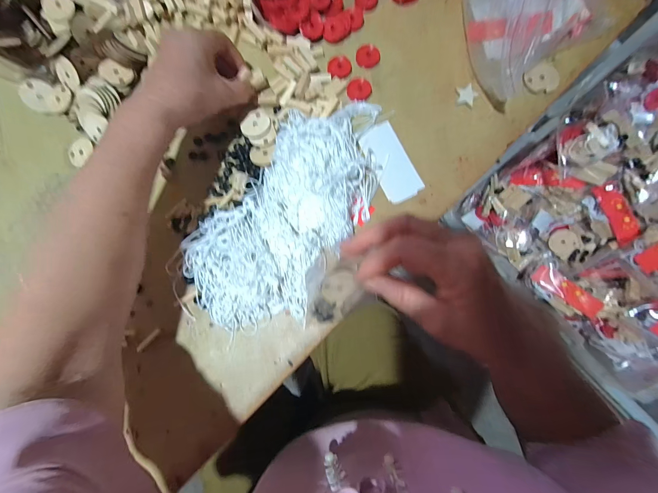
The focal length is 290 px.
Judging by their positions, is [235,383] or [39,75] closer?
[235,383]

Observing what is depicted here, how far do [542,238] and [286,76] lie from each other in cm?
41.5

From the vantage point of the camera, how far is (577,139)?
0.362 m

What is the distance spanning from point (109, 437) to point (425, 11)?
0.531 meters

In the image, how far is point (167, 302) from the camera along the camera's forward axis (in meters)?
0.314

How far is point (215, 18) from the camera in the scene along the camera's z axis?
0.360 metres

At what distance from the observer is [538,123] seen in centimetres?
35.6

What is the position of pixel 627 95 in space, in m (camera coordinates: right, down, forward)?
(0.373, -0.189, 0.363)

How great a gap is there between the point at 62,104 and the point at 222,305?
0.303 m

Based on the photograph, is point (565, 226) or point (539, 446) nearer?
point (539, 446)

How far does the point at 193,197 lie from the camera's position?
1.090 ft

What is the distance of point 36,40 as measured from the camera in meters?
0.328

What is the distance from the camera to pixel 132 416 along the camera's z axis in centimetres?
29.7

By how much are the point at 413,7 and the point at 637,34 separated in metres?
0.250

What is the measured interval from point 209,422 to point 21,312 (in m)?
0.194

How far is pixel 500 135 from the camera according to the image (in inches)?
13.00

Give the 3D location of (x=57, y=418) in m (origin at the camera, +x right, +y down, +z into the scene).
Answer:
(-0.170, 0.108, 0.182)

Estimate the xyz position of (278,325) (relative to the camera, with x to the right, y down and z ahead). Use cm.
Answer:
(-5.4, 8.4, 30.9)

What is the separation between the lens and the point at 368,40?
36.0cm

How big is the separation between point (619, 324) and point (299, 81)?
0.516 meters
